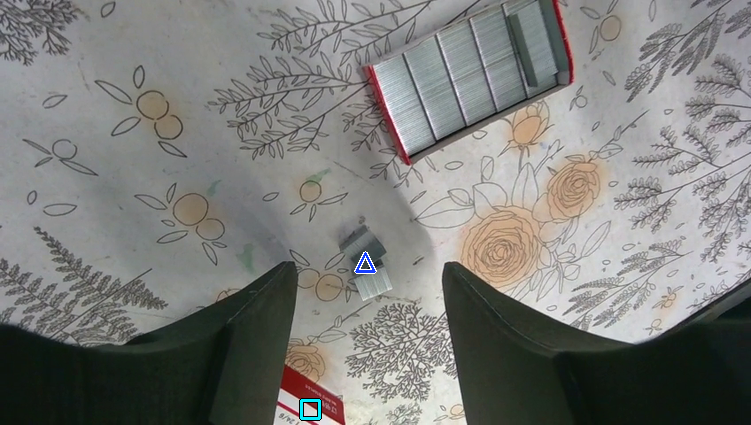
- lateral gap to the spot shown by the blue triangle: left: 0.002 m
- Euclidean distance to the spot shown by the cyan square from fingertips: 0.068 m
